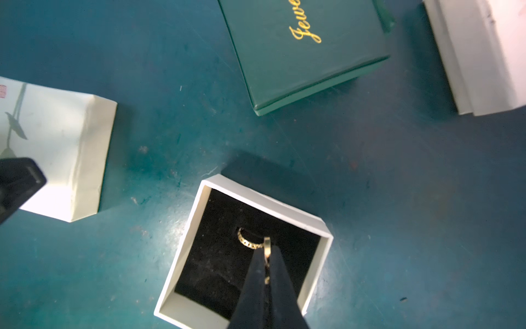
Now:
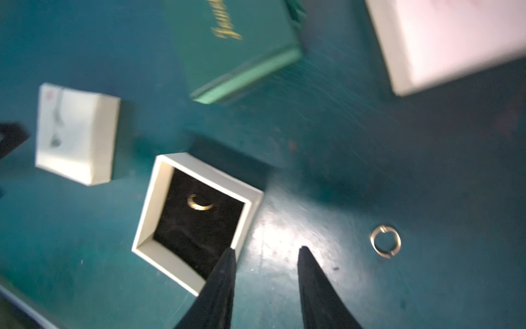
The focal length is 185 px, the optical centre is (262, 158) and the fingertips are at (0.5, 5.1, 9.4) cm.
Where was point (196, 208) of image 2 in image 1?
[249, 247]
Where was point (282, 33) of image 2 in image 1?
[375, 42]
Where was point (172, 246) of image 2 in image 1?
[208, 299]
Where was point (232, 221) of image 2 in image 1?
[298, 260]
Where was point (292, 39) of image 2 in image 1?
[385, 51]
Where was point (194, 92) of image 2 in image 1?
[261, 101]
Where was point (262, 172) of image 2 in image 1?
[318, 196]
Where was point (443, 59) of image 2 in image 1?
out of view
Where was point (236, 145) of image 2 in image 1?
[287, 164]
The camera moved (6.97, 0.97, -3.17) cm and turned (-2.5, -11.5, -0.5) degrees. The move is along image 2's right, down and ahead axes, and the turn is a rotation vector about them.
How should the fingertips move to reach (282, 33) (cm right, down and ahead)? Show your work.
Match in image 1: (375, 42)
Lens distortion: small
Without the rotation = (375, 42) rotated by (2.5, 11.5, 0.5) degrees = (441, 11)
Disparity in x = 441 − 282 = 159 px
Pixels from centre = 441 − 262 = 179 px
Depth = (focal length × move right − pixels from centre × move ahead) / disparity = (185 × 6.97 − 179 × (-3.17)) / 159 = (1289.45 − (-567.43)) / 159 = 1856.88 / 159 = 11.7 cm
Right of the camera ≈ 1.3 cm
Down from the camera ≈ -7.4 cm
Offset = (right, down, depth) − fingertips = (1.3, -7.4, 11.7) − (0.5, 5.1, 9.4) = (0.8, -12.5, 2.3) cm
Between the fingers? no
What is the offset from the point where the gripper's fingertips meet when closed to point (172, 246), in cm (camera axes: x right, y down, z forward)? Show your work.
Match in image 1: (208, 299)
Lens distortion: small
Without the rotation = (208, 299) rotated by (2.5, 11.5, 0.5) degrees = (246, 282)
Disparity in x = 246 − 172 = 74 px
Pixels from centre = 246 − 262 = -16 px
Depth = (focal length × move right − pixels from centre × move ahead) / disparity = (185 × 6.97 − (-16) × (-3.17)) / 74 = (1289.45 − 50.72) / 74 = 1238.73 / 74 = 16.7 cm
Right of the camera ≈ -8.2 cm
Down from the camera ≈ 7.5 cm
Offset = (right, down, depth) − fingertips = (-8.2, 7.5, 16.7) − (0.5, 5.1, 9.4) = (-8.7, 2.4, 7.3) cm
Between the fingers? no
